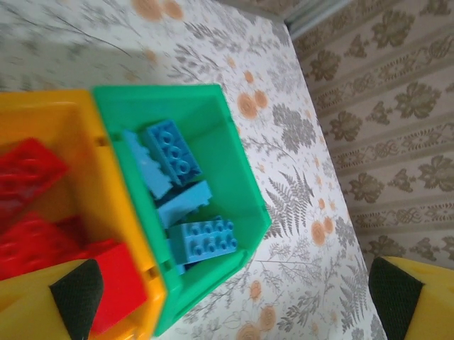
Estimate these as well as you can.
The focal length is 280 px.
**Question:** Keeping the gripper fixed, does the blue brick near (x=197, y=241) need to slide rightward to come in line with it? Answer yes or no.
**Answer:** yes

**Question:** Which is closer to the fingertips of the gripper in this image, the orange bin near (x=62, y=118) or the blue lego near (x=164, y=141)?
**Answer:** the orange bin

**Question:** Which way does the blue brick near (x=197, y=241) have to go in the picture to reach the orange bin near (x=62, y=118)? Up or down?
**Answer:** up

